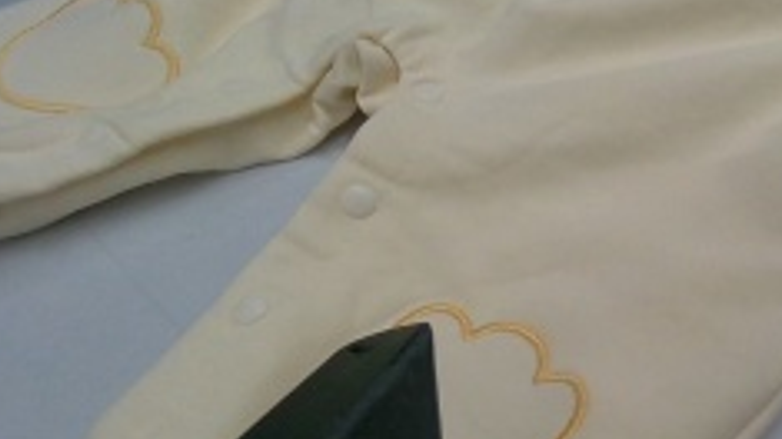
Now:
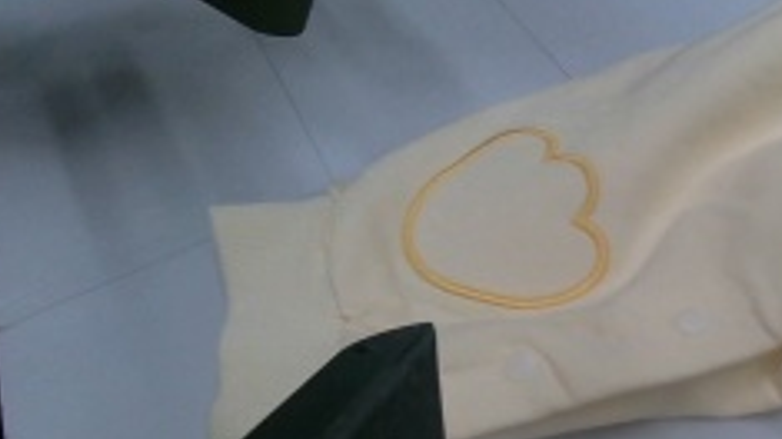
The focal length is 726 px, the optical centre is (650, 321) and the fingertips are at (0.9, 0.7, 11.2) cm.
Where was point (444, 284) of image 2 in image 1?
[31, 104]
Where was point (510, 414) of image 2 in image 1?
[82, 165]
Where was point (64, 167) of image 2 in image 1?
out of view
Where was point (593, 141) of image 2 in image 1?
out of view
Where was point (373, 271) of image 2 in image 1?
out of view
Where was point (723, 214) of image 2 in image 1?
[270, 17]
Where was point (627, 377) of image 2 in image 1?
[176, 124]
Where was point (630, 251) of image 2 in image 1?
[198, 58]
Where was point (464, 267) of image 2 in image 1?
[50, 92]
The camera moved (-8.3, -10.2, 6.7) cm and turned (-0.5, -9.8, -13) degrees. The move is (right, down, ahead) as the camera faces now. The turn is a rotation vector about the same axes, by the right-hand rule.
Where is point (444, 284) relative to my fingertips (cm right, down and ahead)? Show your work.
Match in image 1: (31, 104)
Lens distortion: small
With the camera's turn undone = (31, 104) rotated by (0.5, 9.8, 13) degrees = (273, 15)
Disparity in y = 15 - 284 = -269 px
Pixels from centre = 15 - 321 = -306 px
Depth = (focal length * move down - pixels from centre * move ahead) / disparity = (726 * (-10.2) - (-306) * 6.7) / (-269) = (-7405.2 - (-2050.2)) / (-269) = -5355 / (-269) = 19.9 cm
Right of the camera = (x - centre x) * depth / focal length = (444 - 650) * 19.9 / 726 = -5.6 cm
Down from the camera = (y - centre y) * depth / focal length = (284 - 321) * 19.9 / 726 = -1.0 cm
From the fingertips = (right, down, depth) - fingertips = (-5.6, -1.0, 19.9) - (0.9, 0.7, 11.2) = (-6.5, -1.7, 8.7) cm
Is that point where the fingertips would close? no
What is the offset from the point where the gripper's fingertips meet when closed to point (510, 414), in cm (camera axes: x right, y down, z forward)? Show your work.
Match in image 1: (82, 165)
Lens distortion: small
With the camera's turn undone = (82, 165) rotated by (0.5, 9.8, 13) degrees = (301, 76)
Disparity in y = 76 - 414 = -338 px
Pixels from centre = 76 - 321 = -245 px
Depth = (focal length * move down - pixels from centre * move ahead) / disparity = (726 * (-10.2) - (-245) * 6.7) / (-338) = (-7405.2 - (-1641.5)) / (-338) = -5763.7 / (-338) = 17.1 cm
Right of the camera = (x - centre x) * depth / focal length = (510 - 650) * 17.1 / 726 = -3.3 cm
Down from the camera = (y - centre y) * depth / focal length = (414 - 321) * 17.1 / 726 = 2.2 cm
From the fingertips = (right, down, depth) - fingertips = (-3.3, 2.2, 17.1) - (0.9, 0.7, 11.2) = (-4.2, 1.5, 5.9) cm
Is that point where the fingertips would close? no
